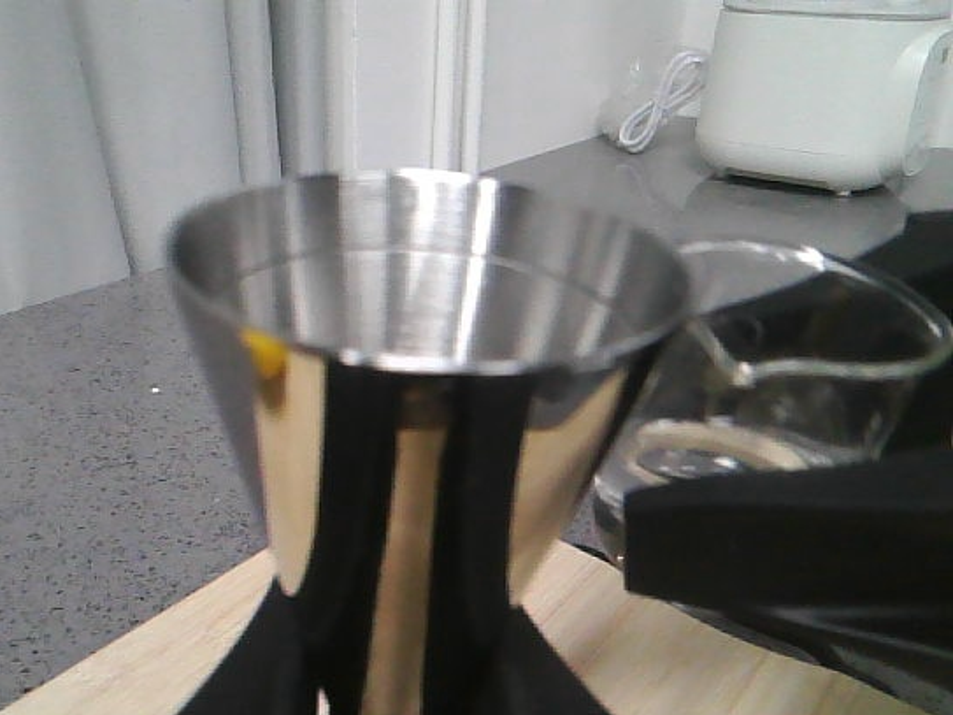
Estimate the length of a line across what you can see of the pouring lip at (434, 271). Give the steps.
Physical size ≈ 5.1 cm
Edges: (170, 266), (688, 277)
Apparent size = √((688 − 170)² + (277 − 266)²) = 518 px
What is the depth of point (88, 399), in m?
0.463
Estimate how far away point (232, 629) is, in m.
0.282
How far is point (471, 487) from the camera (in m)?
0.066
